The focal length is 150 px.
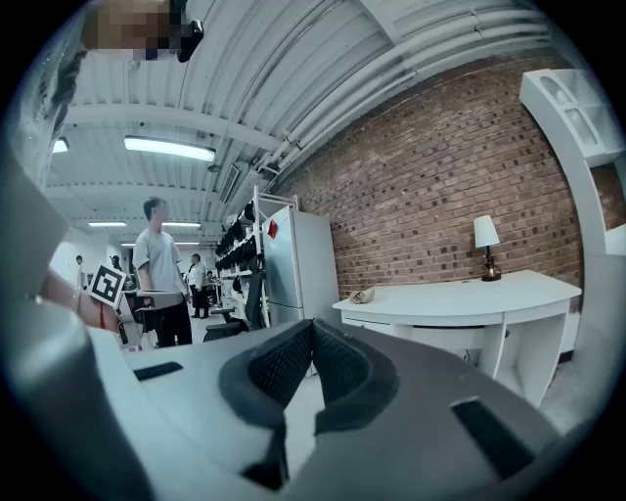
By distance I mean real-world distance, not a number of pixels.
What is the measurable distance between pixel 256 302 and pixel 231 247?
1815mm

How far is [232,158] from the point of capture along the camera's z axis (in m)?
2.035

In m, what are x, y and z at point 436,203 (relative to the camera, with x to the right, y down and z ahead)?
(0.911, -0.330, 0.875)

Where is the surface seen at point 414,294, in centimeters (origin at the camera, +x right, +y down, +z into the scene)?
(62.5, 28.4, 78.5)

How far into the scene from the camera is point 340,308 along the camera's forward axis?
797 mm

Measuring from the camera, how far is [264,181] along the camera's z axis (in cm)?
232.8

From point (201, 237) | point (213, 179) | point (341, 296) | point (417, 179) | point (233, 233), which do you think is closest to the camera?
point (417, 179)

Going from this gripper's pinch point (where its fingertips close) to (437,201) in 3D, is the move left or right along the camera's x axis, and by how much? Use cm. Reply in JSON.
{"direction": "right", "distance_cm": 92.3}

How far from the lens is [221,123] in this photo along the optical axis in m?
1.273

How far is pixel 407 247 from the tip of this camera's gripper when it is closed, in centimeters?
121.3

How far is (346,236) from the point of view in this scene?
1475mm

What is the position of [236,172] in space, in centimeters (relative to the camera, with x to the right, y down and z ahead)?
(-119.8, -118.1, 202.3)

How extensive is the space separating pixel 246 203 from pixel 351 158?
2414mm

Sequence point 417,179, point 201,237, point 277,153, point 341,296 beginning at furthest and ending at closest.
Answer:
1. point 201,237
2. point 277,153
3. point 341,296
4. point 417,179

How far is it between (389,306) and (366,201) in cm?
98.0

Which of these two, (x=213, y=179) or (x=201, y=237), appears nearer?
(x=213, y=179)

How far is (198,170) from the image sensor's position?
212.4cm

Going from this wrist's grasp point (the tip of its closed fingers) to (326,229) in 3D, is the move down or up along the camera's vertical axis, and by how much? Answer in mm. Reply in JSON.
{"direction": "up", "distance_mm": 242}

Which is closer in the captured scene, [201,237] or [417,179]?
[417,179]

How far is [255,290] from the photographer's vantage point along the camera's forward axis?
3.736 feet

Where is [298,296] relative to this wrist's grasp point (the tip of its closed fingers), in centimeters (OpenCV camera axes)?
(-10.1, 32.9, 100.9)

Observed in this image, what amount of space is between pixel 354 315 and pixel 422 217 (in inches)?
34.45

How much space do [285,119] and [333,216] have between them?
1.445 metres

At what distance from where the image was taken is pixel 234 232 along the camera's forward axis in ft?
6.792

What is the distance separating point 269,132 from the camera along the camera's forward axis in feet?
5.606

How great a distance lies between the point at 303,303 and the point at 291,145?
6.166ft

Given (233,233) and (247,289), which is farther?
(233,233)
